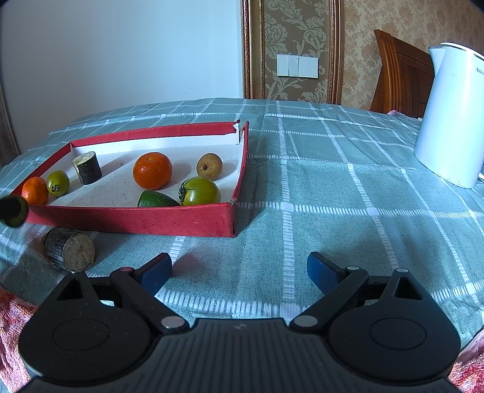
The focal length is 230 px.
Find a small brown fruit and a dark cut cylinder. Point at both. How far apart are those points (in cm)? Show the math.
Small brown fruit: at (209, 165), depth ≈ 23.3 cm
Dark cut cylinder: at (86, 164), depth ≈ 23.7 cm
Difference in the image plane ≈ 16.3 cm
Depth difference = 23.7 - 23.3 = 0.4 cm
Distance = sqrt(difference in the image plane^2 + depth difference^2) = sqrt(16.3^2 + 0.4^2) = 16.3 cm
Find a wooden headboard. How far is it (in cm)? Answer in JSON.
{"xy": [405, 79], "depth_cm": 73.1}
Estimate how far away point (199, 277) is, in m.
0.15
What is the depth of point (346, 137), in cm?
36.4
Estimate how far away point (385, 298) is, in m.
0.06
